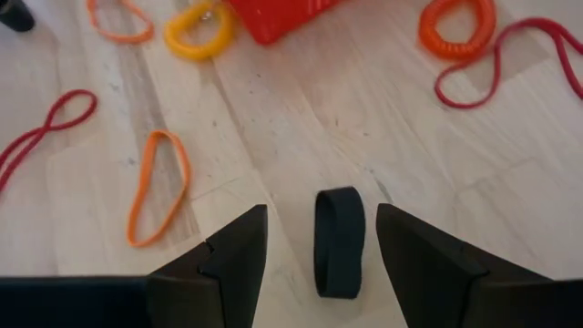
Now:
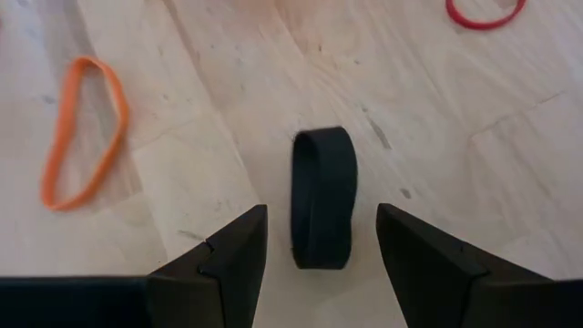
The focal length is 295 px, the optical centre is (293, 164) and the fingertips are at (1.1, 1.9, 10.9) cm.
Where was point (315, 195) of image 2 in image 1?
[333, 240]
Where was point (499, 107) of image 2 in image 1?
[479, 170]
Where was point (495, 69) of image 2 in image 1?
[475, 140]
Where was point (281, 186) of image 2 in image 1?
[306, 232]
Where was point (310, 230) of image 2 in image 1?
[329, 268]
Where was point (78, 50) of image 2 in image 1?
[154, 123]
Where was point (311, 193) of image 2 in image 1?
[329, 239]
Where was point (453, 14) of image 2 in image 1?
[440, 96]
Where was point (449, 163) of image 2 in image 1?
[440, 215]
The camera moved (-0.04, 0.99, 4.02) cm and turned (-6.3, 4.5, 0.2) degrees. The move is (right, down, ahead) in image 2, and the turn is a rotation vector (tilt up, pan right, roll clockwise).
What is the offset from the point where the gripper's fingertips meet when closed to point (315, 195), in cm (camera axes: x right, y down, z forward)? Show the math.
Match in image 1: (333, 240)
Lens distortion: small
Corrected for the turn = (333, 240) rotated by (6.3, -4.5, -0.2) degrees = (309, 206)
Disparity in y = 206 - 195 = 11 px
Pixels from centre = 206 - 164 = 42 px
Depth = (focal length * move down - pixels from centre * move ahead) / disparity = (295 * 0.99 - 42 * 4.02) / 11 = (292.05 - 168.84) / 11 = 123.21 / 11 = 11.2 cm
Right of the camera = (x - centre x) * depth / focal length = (315 - 293) * 11.2 / 295 = 0.8 cm
Down from the camera = (y - centre y) * depth / focal length = (195 - 164) * 11.2 / 295 = 1.2 cm
Offset = (right, down, depth) - fingertips = (0.8, 1.2, 11.2) - (1.1, 1.9, 10.9) = (-0.3, -0.7, 0.3) cm
Between the fingers? maybe
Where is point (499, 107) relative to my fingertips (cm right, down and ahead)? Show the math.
Match in image 1: (479, 170)
Lens distortion: small
Corrected for the turn = (479, 170) rotated by (6.3, -4.5, -0.2) degrees = (449, 137)
Disparity in x = 449 - 499 = -50 px
Pixels from centre = 449 - 293 = 156 px
Depth = (focal length * move right - pixels from centre * move ahead) / disparity = (295 * (-0.04) - 156 * 4.02) / (-50) = (-11.8 - 627.12) / (-50) = -638.92 / (-50) = 12.8 cm
Right of the camera ~ 9.1 cm
Down from the camera ~ -2.5 cm
Offset = (right, down, depth) - fingertips = (9.1, -2.5, 12.8) - (1.1, 1.9, 10.9) = (8.0, -4.4, 1.9) cm
Between the fingers? no
